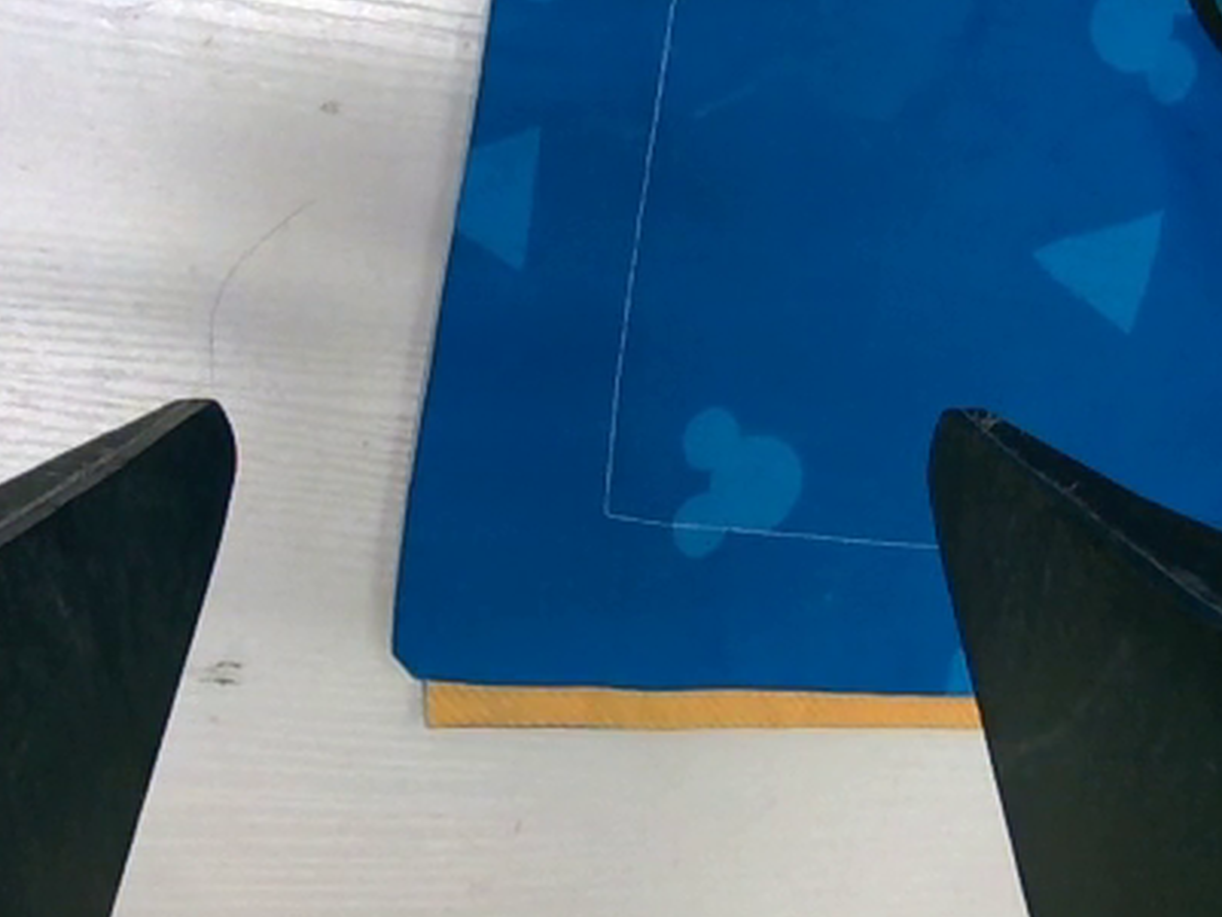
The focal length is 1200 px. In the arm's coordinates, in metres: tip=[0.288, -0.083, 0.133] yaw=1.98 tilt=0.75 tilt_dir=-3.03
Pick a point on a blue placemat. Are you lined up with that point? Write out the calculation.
Blue placemat: at (870, 138)
Spot straight below the gripper: (464, 286)
Error right in the picture ≈ 0.093 m
Error up in the picture ≈ 0.032 m
Picture right, in the arm's axes = (cos(yaw), sin(yaw)) = (cos(1.98), sin(1.98)) = (-0.398, 0.917)
Picture up, in the arm's axes = (-sin(yaw), cos(yaw)) = (-0.917, -0.398)
Move = error right · picture right + error up · picture up = 0.093 · (-0.398, 0.917) + 0.032 · (-0.917, -0.398) = (-0.066, 0.073) m
New position = tip + move = (0.288, -0.083) + (-0.066, 0.073) = (0.222, -0.010) m
Length of the move = √((-0.066)² + 0.073²) = 0.098 m
Lined up (within 0.02 m)? 0.098 ≥ 0.02, so no
